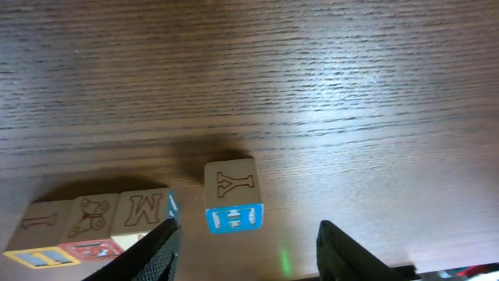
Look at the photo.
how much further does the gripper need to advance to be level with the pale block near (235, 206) 1.1 inches.
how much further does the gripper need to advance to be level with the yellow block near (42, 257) 1.3 inches.
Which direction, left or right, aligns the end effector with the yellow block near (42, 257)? Left, no doubt.
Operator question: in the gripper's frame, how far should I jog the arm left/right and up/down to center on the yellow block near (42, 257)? You'd move 4.8 inches to the left and 2.1 inches down.
